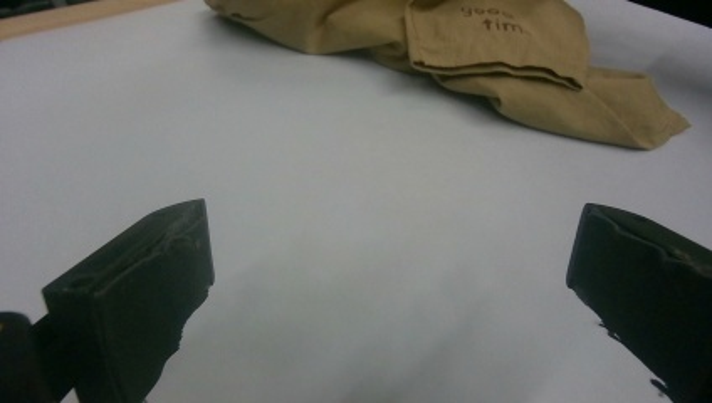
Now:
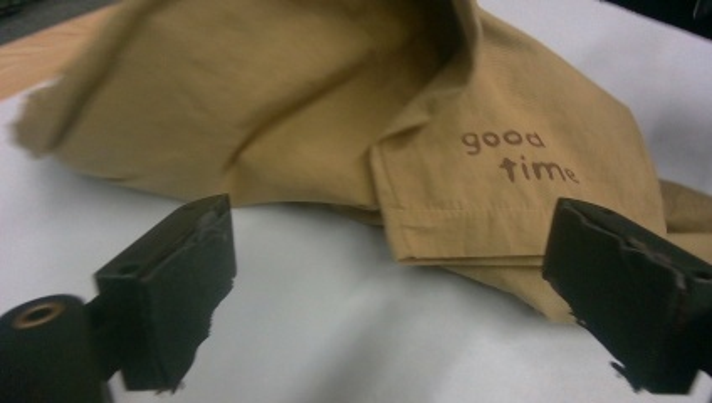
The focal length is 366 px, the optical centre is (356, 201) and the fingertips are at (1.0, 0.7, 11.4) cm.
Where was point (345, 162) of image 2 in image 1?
[389, 19]
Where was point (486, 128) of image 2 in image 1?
[477, 5]
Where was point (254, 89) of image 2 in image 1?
out of view
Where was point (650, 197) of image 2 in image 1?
[580, 51]
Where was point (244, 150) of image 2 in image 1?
[330, 14]
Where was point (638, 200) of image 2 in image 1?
[571, 51]
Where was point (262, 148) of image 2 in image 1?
[341, 13]
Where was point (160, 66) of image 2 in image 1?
out of view
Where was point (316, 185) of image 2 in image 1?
[371, 31]
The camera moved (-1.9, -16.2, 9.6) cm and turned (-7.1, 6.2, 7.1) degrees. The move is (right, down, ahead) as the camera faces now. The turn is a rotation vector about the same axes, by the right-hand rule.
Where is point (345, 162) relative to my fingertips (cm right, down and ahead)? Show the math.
Same point in image 1: (389, 19)
Lens distortion: small
With the camera's turn undone = (389, 19) rotated by (7.1, -6.2, -7.1) degrees = (323, -42)
Parallax in y = -42 - 162 = -204 px
Pixels from centre = -42 - 201 = -243 px
Depth = (focal length · move down - pixels from centre · move ahead) / parallax = (366 · (-16.2) - (-243) · 9.6) / (-204) = (-5929.2 - (-2332.8)) / (-204) = -3596.4 / (-204) = 17.6 cm
Right of the camera = (x - centre x) · depth / focal length = (345 - 356) · 17.6 / 366 = -0.5 cm
Down from the camera = (y - centre y) · depth / focal length = (162 - 201) · 17.6 / 366 = -1.9 cm
Offset = (right, down, depth) - fingertips = (-0.5, -1.9, 17.6) - (1.0, 0.7, 11.4) = (-1.5, -2.6, 6.2) cm
Between the fingers? no
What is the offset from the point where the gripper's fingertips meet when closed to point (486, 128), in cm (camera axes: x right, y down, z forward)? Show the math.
Same point in image 1: (477, 5)
Lens distortion: small
With the camera's turn undone = (477, 5) rotated by (7.1, -6.2, -7.1) degrees = (413, -64)
Parallax in y = -64 - 128 = -192 px
Pixels from centre = -64 - 201 = -265 px
Depth = (focal length · move down - pixels from centre · move ahead) / parallax = (366 · (-16.2) - (-265) · 9.6) / (-192) = (-5929.2 - (-2544)) / (-192) = -3385.2 / (-192) = 17.6 cm
Right of the camera = (x - centre x) · depth / focal length = (486 - 356) · 17.6 / 366 = 6.3 cm
Down from the camera = (y - centre y) · depth / focal length = (128 - 201) · 17.6 / 366 = -3.5 cm
Offset = (right, down, depth) - fingertips = (6.3, -3.5, 17.6) - (1.0, 0.7, 11.4) = (5.3, -4.2, 6.2) cm
Between the fingers? no
